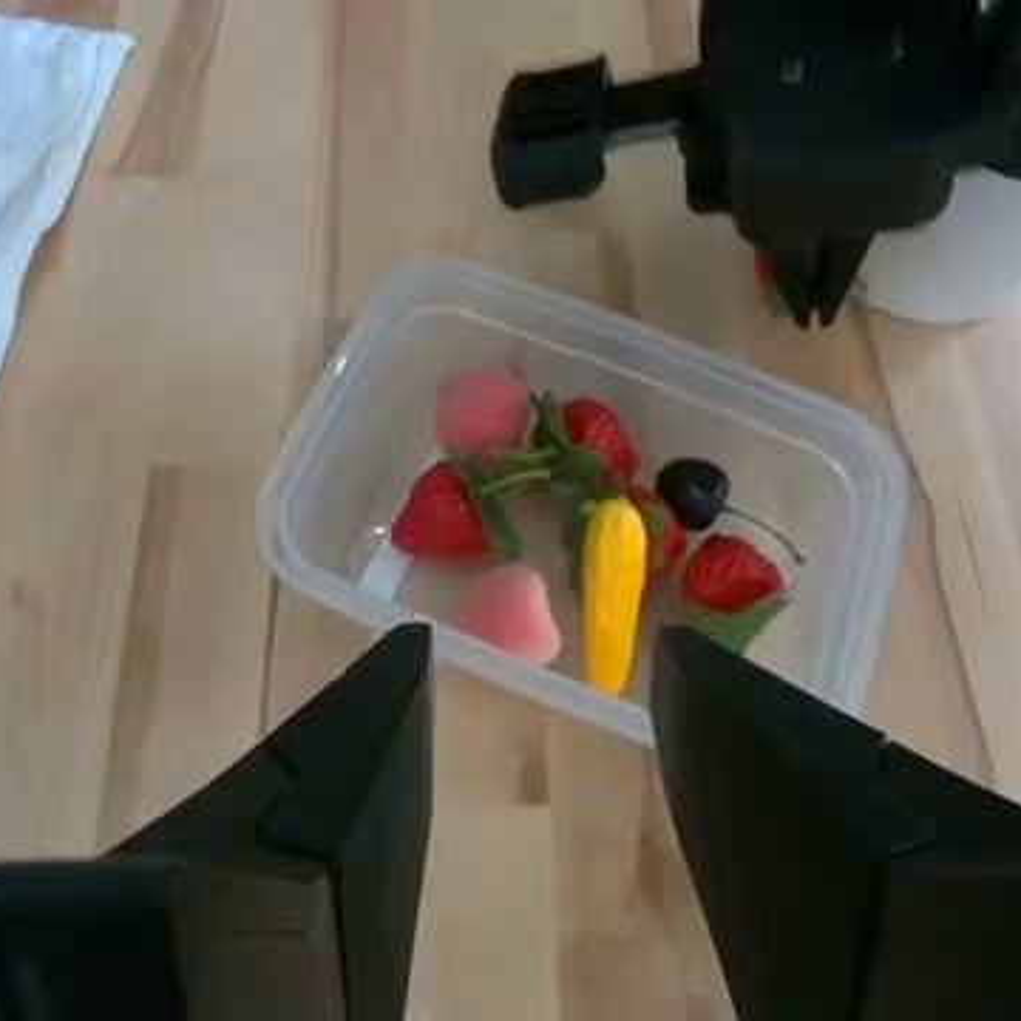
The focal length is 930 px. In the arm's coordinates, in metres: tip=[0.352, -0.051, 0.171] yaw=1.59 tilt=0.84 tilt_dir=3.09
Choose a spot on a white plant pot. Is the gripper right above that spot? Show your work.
White plant pot: pixel (994, 253)
Going straight down, the gripper lands at: (465, 854)
Offset right in the image ≈ 0.197 m
Offset up in the image ≈ 0.213 m
Image right, in the arm's axes = (cos(yaw), sin(yaw)) = (cos(1.59), sin(1.59)) = (-0.019, 1.000)
Image up, in the arm's axes = (-sin(yaw), cos(yaw)) = (-1.000, -0.019)
Move = offset right × image right + offset up × image up = 0.197 × (-0.019, 1.000) + 0.213 × (-1.000, -0.019) = (-0.217, 0.193) m
New position = tip + move = (0.352, -0.051) + (-0.217, 0.193) = (0.135, 0.142) m
Distance to move = √((-0.217)² + 0.193²) = 0.290 m
Lined up (within 0.02 m)? 0.290 ≥ 0.02, so no
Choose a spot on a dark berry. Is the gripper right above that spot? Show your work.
Dark berry: pixel (693, 489)
Going straight down, the gripper lands at: (465, 854)
Offset right in the image ≈ 0.073 m
Offset up in the image ≈ 0.113 m
Image right, in the arm's axes = (cos(yaw), sin(yaw)) = (cos(1.59), sin(1.59)) = (-0.019, 1.000)
Image up, in the arm's axes = (-sin(yaw), cos(yaw)) = (-1.000, -0.019)
Move = offset right × image right + offset up × image up = 0.073 × (-0.019, 1.000) + 0.113 × (-1.000, -0.019) = (-0.114, 0.071) m
New position = tip + move = (0.352, -0.051) + (-0.114, 0.071) = (0.238, 0.020) m
Distance to move = √((-0.114)² + 0.071²) = 0.134 m
Lined up (within 0.02 m)? 0.134 ≥ 0.02, so no
